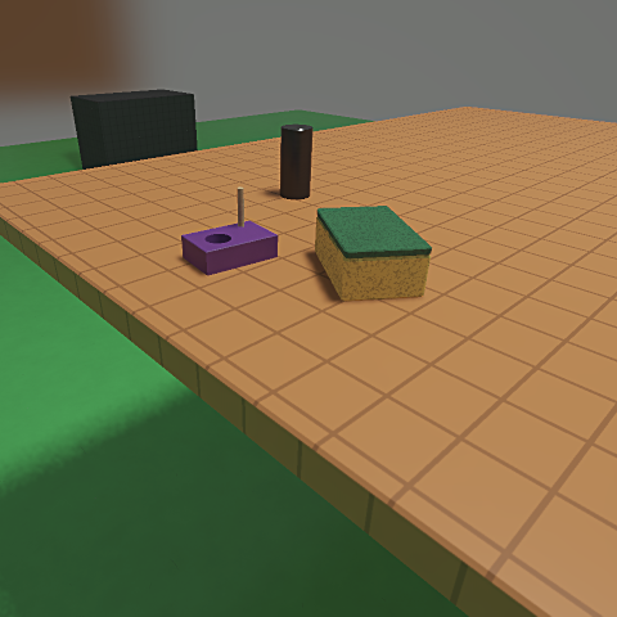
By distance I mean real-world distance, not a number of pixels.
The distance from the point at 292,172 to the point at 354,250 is 25 cm.
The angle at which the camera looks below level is 29 degrees.
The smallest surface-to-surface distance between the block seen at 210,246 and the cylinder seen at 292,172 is 14 cm.
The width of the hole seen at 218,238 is 2 cm.
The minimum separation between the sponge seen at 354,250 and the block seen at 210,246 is 3 cm.
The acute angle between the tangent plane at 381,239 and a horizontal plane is 0 degrees.
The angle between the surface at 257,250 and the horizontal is 90 degrees.
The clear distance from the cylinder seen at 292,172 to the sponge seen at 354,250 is 16 cm.
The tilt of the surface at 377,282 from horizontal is 90 degrees.
